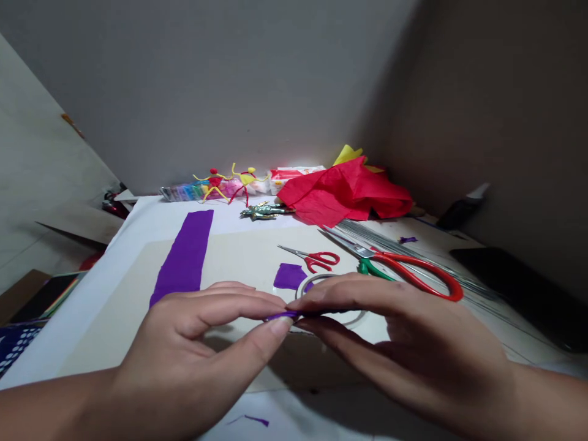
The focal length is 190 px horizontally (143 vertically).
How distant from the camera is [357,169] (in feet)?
1.437

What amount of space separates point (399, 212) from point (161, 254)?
46.1cm

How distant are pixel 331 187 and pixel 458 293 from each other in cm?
32.0

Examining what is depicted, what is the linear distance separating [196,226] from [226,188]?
0.183m

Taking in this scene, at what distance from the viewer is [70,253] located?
100.9 centimetres

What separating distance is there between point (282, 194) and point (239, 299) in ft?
1.289

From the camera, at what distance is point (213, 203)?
50.7cm

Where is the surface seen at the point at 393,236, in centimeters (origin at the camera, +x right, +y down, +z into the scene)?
(17.7, 3.8, 37.8)

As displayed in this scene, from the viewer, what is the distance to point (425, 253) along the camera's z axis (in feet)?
1.135

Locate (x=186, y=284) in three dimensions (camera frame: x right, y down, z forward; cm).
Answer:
(-16.1, 12.8, 26.3)

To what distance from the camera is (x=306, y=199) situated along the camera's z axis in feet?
1.518

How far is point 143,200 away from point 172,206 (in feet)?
0.453

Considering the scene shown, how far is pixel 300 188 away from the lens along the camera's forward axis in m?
0.469

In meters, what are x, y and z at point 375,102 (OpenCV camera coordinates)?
(0.198, -0.388, 0.511)

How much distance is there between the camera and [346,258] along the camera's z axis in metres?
0.411

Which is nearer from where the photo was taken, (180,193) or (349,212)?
(349,212)

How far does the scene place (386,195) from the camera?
41.2 cm

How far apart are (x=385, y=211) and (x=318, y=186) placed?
0.523 ft

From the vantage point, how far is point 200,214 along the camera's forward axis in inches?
17.68
